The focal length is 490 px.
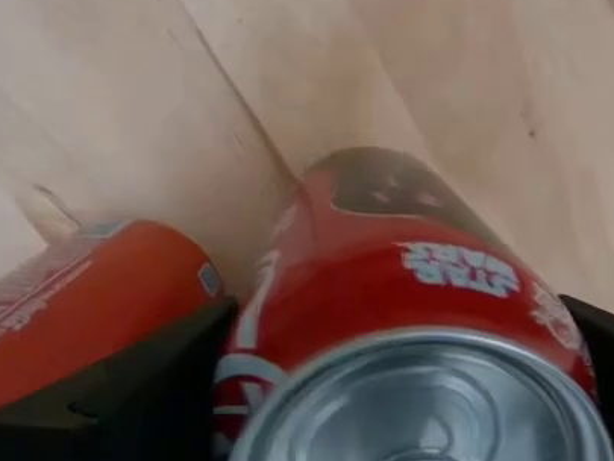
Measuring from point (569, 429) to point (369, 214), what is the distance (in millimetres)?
51

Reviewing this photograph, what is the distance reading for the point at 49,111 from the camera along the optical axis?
176mm

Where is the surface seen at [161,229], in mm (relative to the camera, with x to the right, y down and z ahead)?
(-50, 0, 175)

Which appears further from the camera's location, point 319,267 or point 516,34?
point 516,34

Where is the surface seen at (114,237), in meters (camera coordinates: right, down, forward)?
(-0.060, 0.002, 0.162)

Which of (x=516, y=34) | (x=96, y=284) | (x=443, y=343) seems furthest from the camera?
(x=516, y=34)

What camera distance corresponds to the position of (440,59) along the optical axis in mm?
163

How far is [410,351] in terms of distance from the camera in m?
0.071

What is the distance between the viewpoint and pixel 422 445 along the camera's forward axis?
2.96 inches

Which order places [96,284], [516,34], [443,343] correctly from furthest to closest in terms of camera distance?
[516,34] > [96,284] > [443,343]

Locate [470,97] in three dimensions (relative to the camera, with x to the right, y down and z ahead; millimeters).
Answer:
(57, -46, 166)

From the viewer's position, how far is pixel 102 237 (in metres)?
0.163

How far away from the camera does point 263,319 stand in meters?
0.082

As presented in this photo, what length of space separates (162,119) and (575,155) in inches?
5.79

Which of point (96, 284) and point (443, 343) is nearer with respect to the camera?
point (443, 343)

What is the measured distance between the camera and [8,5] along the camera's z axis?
16.7cm

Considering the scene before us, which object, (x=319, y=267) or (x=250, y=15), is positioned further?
(x=250, y=15)

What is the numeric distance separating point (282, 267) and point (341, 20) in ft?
0.340

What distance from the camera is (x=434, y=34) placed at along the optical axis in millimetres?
160

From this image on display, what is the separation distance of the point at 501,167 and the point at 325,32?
0.078 m

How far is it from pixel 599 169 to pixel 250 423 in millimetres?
158

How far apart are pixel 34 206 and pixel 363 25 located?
0.439ft

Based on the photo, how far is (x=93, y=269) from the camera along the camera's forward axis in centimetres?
13.7
